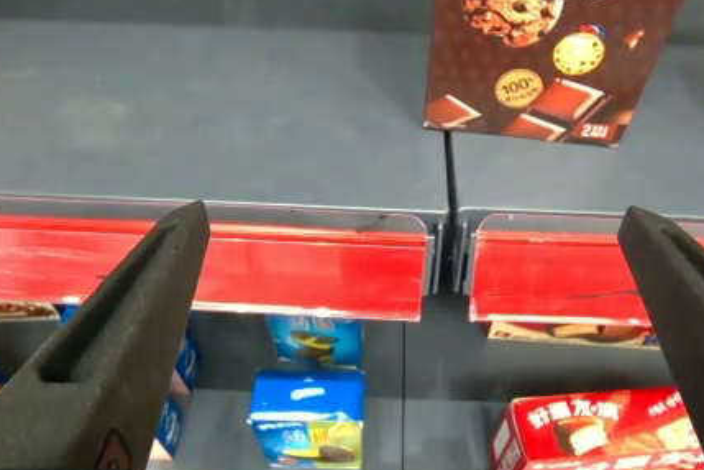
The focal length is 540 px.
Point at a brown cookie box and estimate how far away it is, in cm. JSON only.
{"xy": [555, 33], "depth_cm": 20.5}
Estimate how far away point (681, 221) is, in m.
0.214
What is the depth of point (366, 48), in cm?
29.6
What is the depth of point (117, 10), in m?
0.324
